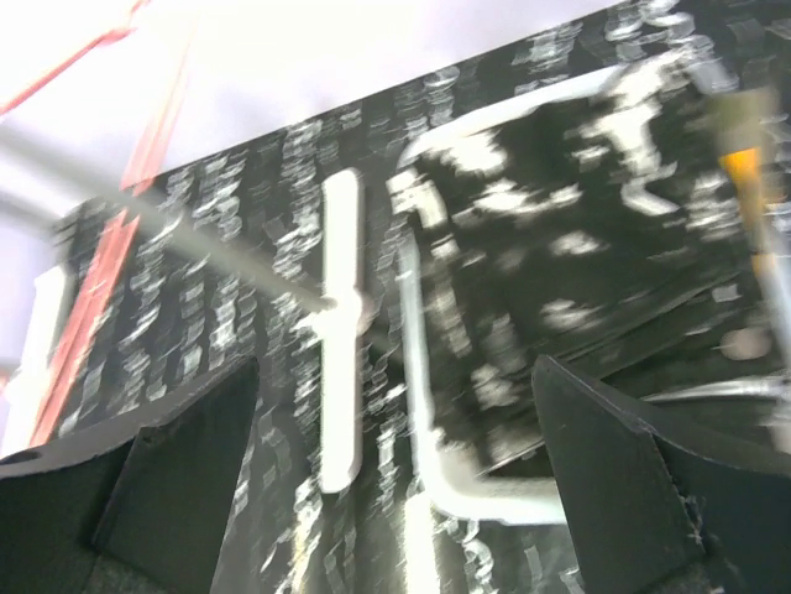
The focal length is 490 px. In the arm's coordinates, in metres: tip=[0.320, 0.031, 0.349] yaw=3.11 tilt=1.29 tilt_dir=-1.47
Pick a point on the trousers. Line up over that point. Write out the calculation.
Trousers: pixel (581, 248)
Spot straight below the gripper: (520, 436)
Gap right in the image ~ 0.055 m
Gap up in the image ~ 0.131 m
Image right, in the arm's axes = (cos(yaw), sin(yaw)) = (cos(3.11), sin(3.11)) = (-1.000, 0.032)
Image up, in the arm's axes = (-sin(yaw), cos(yaw)) = (-0.032, -1.000)
Move = gap right * image right + gap up * image up = 0.055 * (-1.000, 0.032) + 0.131 * (-0.032, -1.000) = (-0.059, -0.129) m
Goal = tip + move = (0.320, 0.031) + (-0.059, -0.129) = (0.261, -0.098) m
Distance to move = sqrt((-0.059)**2 + (-0.129)**2) = 0.142 m
Lined up before moving (within 0.02 m)? 0.142 >= 0.02, so no
